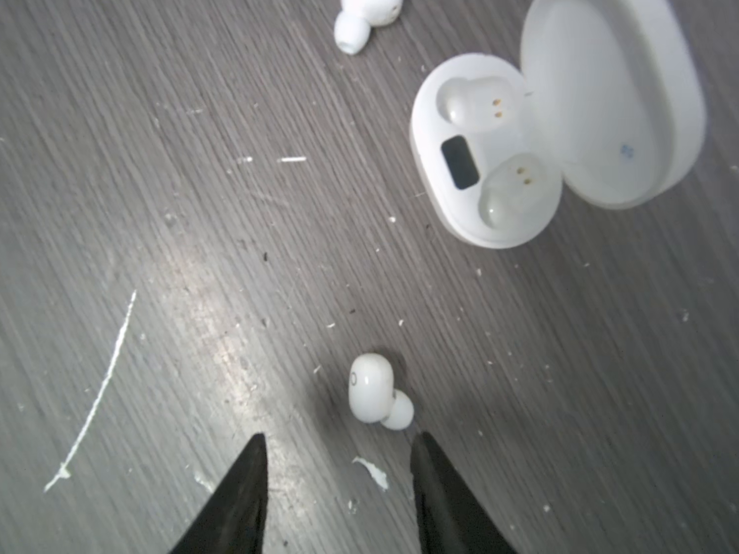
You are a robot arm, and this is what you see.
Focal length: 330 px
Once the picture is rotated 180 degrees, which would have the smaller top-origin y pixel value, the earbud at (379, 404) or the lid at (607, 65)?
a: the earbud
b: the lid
a

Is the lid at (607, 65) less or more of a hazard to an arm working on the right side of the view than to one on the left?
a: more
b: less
a

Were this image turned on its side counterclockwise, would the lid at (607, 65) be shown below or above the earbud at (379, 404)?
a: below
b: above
b

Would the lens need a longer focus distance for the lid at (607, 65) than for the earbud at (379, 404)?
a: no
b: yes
a

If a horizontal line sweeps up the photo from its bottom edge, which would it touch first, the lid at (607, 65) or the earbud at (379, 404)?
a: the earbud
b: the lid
a

